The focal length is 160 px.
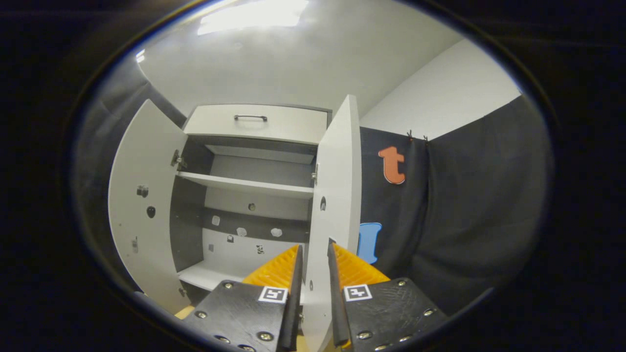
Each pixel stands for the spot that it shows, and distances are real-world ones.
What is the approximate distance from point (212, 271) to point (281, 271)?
0.685 meters

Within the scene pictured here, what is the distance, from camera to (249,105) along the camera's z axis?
479 mm

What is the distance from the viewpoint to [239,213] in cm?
65.4

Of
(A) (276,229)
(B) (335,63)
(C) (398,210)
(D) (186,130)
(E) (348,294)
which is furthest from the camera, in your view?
(B) (335,63)

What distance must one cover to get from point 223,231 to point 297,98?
2587mm

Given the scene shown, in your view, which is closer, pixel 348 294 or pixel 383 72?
pixel 348 294

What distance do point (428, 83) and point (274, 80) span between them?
2.229m

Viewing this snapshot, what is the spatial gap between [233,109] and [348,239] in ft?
1.882

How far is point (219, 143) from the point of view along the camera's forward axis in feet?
1.591

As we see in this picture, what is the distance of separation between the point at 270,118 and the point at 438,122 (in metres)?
1.629

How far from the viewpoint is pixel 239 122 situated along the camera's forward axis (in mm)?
452

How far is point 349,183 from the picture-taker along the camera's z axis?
19.5 cm

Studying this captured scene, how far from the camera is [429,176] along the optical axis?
0.881 m

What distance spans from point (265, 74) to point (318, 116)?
208.7 cm

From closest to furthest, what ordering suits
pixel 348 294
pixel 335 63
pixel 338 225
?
pixel 348 294 → pixel 338 225 → pixel 335 63

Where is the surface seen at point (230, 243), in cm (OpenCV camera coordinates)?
(-39.2, 33.8, 61.3)

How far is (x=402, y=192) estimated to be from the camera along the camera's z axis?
0.858 meters

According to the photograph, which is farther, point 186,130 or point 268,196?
point 268,196

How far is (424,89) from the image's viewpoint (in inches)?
54.02

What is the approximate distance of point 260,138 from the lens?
1.493 feet

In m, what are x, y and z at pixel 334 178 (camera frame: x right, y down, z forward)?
(0.034, -0.003, 0.266)

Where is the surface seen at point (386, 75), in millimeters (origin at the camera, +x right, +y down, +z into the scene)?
(1119, -1840, 1754)

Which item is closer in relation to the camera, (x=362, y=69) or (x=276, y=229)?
(x=276, y=229)
